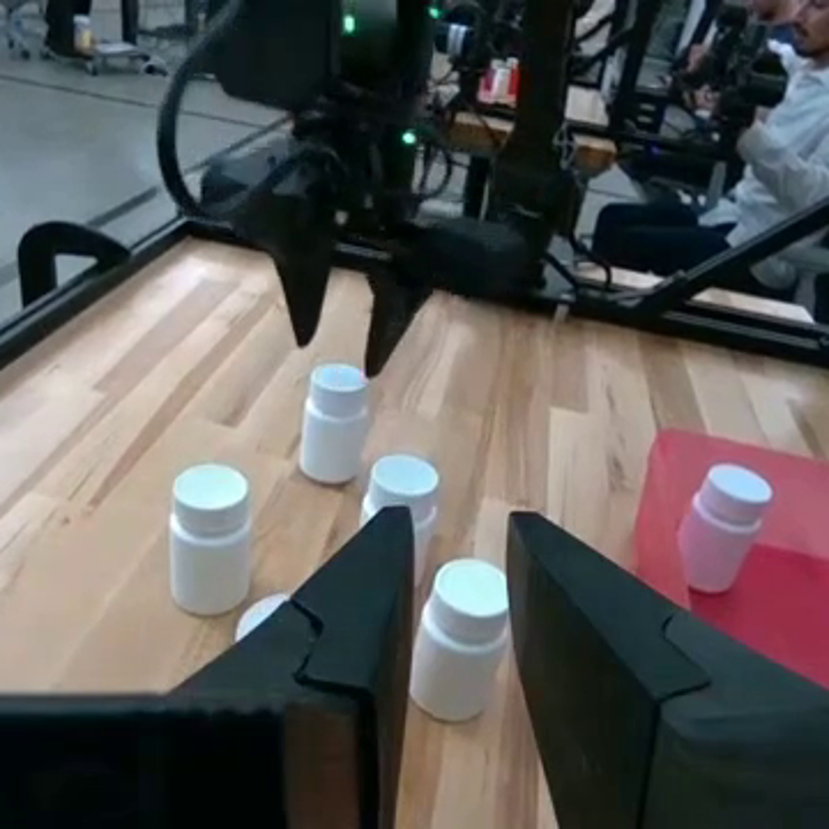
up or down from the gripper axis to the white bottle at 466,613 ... down
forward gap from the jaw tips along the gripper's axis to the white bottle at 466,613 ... 7 inches
